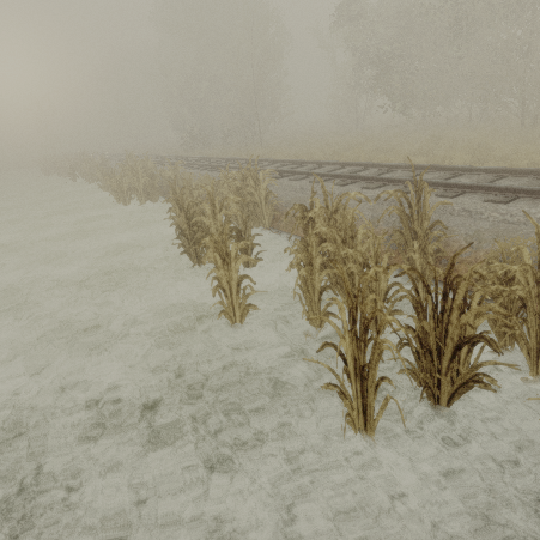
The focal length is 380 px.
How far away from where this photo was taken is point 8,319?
7273 millimetres

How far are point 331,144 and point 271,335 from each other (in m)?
17.9

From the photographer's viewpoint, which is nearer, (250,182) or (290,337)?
(290,337)

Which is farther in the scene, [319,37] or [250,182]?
[319,37]

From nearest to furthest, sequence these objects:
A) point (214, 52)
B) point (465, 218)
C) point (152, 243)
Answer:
point (465, 218) → point (152, 243) → point (214, 52)

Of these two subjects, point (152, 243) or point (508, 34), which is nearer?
point (152, 243)

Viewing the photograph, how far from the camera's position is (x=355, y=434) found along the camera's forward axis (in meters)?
4.02

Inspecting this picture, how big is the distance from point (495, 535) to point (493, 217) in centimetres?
538

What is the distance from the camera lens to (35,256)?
11040mm

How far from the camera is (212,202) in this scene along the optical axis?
7.38 metres

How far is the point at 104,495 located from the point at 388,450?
2692mm

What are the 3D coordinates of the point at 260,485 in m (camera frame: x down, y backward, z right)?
(1.93, -3.59, -0.11)

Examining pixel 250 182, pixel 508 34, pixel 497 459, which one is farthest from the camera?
pixel 508 34

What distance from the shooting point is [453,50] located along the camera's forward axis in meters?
19.1

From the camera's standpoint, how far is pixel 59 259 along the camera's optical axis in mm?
10536

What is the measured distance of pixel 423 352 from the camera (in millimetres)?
3608

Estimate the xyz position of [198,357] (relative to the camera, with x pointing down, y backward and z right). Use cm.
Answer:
(124, -552, -105)

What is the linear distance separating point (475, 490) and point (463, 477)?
0.42ft

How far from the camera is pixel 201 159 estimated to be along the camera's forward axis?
21266 millimetres

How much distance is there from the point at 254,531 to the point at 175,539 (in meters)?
0.65

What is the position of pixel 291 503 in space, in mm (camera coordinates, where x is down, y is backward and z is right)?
(1972, -3415, 163)
